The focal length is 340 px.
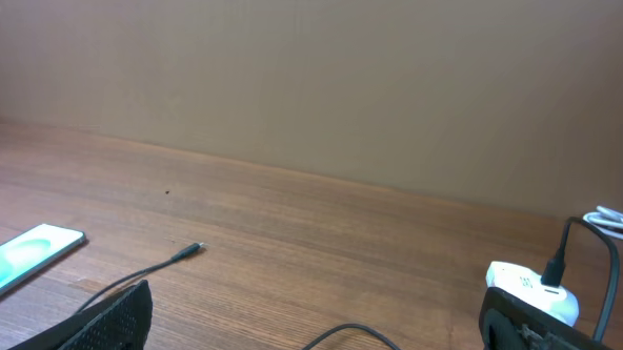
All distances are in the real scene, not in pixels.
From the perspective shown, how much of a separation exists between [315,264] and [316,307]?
0.228 feet

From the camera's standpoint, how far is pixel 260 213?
50.6 cm

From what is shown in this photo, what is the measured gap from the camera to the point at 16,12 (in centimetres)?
70.0

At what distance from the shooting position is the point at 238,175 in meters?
0.63

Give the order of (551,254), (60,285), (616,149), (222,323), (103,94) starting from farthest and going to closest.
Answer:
(103,94) → (616,149) → (551,254) → (60,285) → (222,323)

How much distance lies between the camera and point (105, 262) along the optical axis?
38.4 centimetres

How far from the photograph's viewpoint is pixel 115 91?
0.71m

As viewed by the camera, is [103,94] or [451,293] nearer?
[451,293]

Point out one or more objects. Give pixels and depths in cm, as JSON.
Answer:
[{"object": "phone", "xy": [27, 260], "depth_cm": 37.2}]

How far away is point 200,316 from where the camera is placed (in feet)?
1.06

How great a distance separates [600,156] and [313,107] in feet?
1.51

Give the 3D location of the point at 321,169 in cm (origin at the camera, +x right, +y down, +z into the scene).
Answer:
(2.0, -1.0, 65.1)

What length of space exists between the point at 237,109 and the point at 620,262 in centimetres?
64.6

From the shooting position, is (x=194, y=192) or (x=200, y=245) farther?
(x=194, y=192)

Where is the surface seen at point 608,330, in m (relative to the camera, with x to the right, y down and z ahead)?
(0.308, 0.161, 0.343)

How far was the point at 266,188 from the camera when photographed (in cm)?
58.4

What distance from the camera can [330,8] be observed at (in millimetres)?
541

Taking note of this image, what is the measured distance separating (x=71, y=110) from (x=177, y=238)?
0.54 metres
